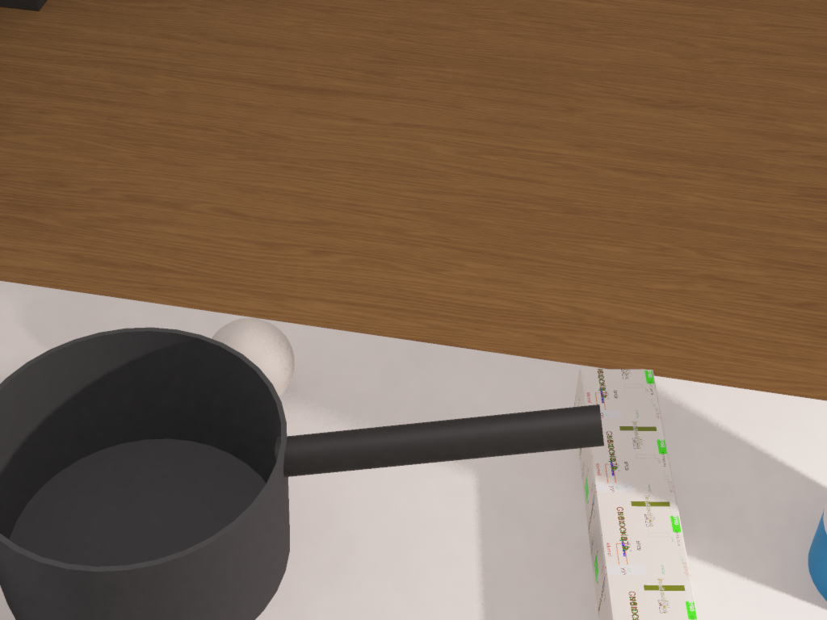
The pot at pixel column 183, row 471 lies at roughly 81 centimeters from the camera.
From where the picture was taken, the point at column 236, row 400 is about 79 centimeters away.
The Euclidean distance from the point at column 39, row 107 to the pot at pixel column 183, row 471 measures 167 centimeters.
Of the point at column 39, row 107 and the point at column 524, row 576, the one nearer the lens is the point at column 524, row 576.
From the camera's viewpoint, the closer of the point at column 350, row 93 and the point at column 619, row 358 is the point at column 619, row 358.
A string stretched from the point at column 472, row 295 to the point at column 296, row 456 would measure 131 centimeters.
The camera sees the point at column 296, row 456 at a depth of 71 centimeters.
